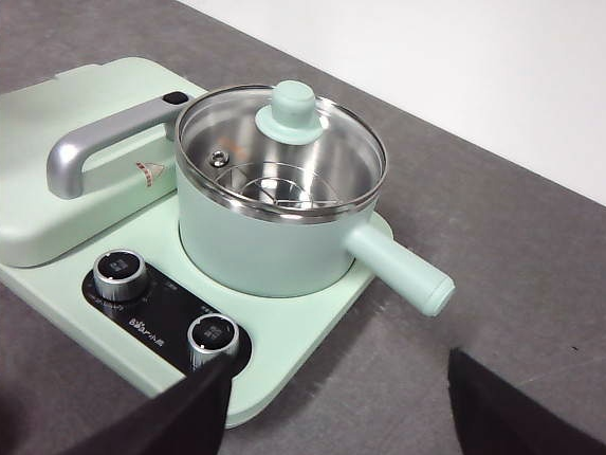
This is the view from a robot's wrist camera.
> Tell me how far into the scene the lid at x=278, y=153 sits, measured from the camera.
0.367 metres or so.
